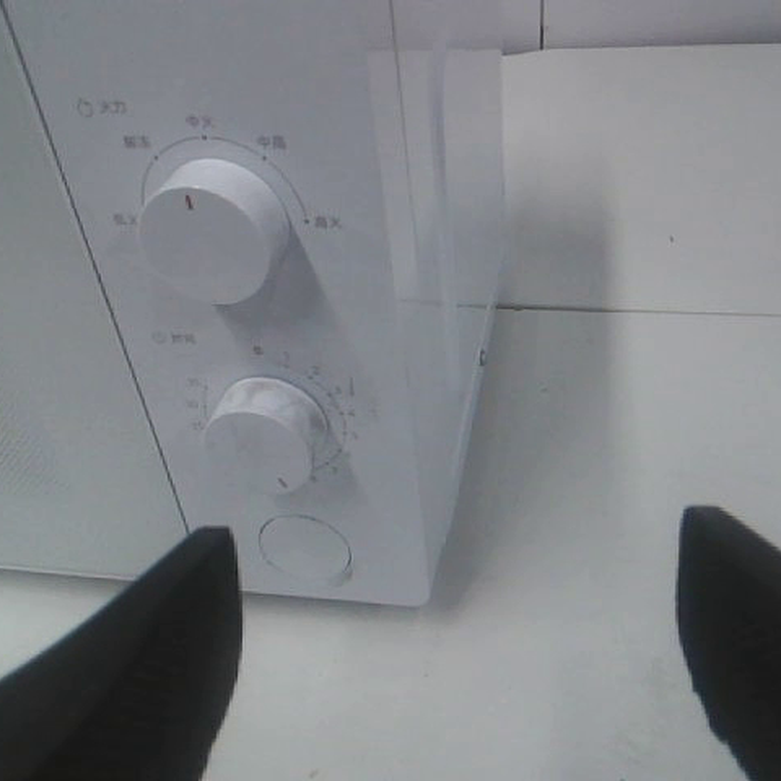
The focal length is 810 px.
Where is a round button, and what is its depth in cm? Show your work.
Location: (303, 549)
Opposite edges: (259, 534), (350, 564)
Size in pixels = √((350 - 259)² + (564 - 534)²) = 96 px
Physical size ≈ 3.6 cm
Depth = focal length · physical size / size in pixels = 810 · 3.6 / 96 = 30.4 cm
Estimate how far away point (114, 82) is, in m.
0.212
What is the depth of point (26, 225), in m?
0.241
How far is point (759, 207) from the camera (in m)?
0.622
